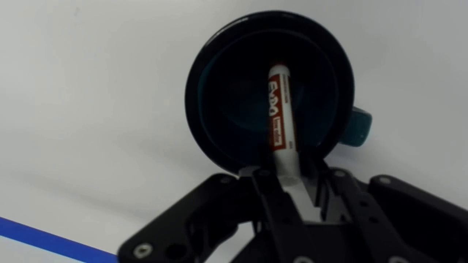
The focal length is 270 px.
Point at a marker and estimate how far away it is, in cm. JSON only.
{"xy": [282, 116], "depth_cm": 17.2}
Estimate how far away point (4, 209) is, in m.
0.283
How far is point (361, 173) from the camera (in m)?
0.270
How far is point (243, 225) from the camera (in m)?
0.286
